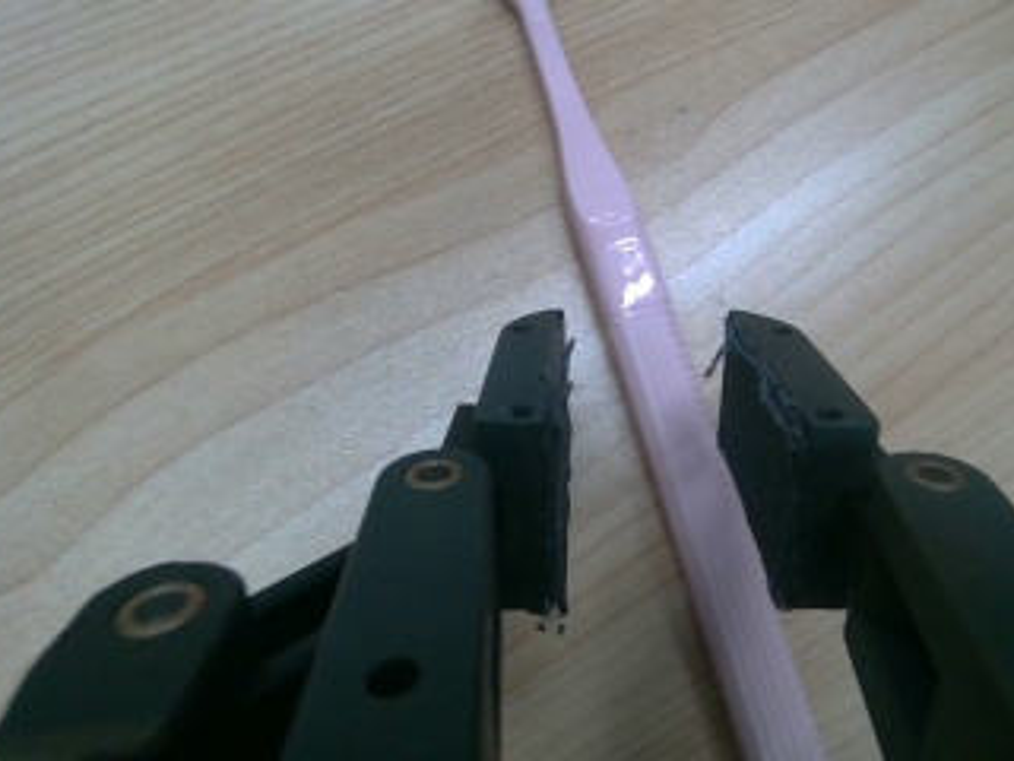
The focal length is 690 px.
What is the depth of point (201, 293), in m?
0.122
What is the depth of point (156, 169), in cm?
12.7
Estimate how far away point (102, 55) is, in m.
0.131
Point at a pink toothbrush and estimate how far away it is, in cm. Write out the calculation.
Position in the image: (651, 366)
Edge pixels: (626, 393), (693, 371)
Apparent size = √((693 − 626)² + (393 − 371)²) = 71 px
Actual size ≈ 1.3 cm
Depth = focal length × actual size ÷ apparent size = 690 × 1.3 ÷ 71 = 12.6 cm
